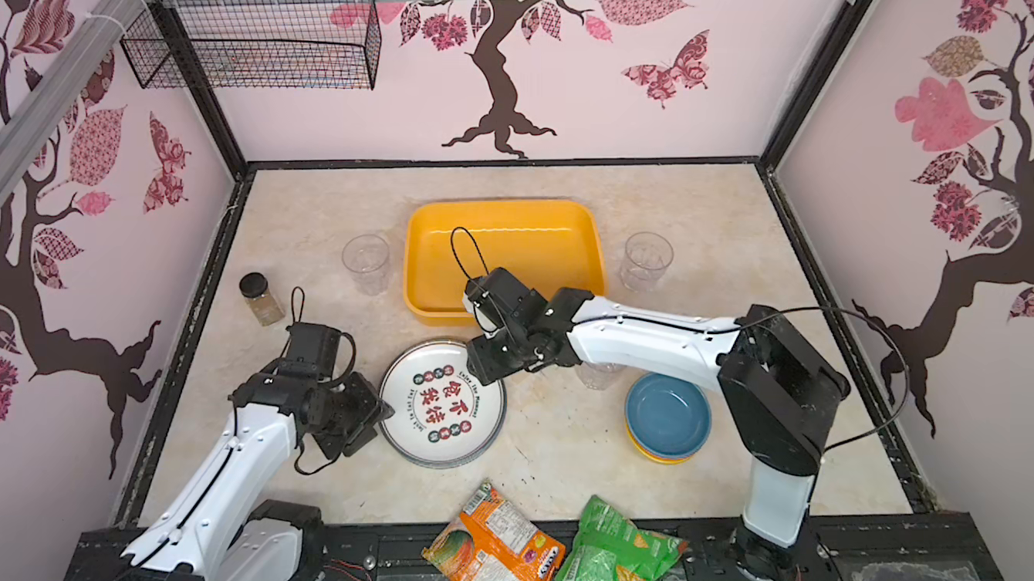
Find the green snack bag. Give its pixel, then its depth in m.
(611, 556), 0.710 m
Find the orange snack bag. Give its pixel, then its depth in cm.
(499, 559), 73.4 cm
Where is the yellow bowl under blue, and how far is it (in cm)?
(659, 460), 79.1 cm
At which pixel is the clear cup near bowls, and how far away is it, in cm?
(598, 376), 89.8 cm
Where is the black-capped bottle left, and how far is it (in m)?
(265, 308), 0.940 m
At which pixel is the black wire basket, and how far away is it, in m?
(331, 42), 0.817 m
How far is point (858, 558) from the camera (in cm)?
76.6
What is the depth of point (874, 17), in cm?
96.1
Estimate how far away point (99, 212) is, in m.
0.835
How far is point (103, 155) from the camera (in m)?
0.844
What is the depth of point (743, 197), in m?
1.182
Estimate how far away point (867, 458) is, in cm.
84.6
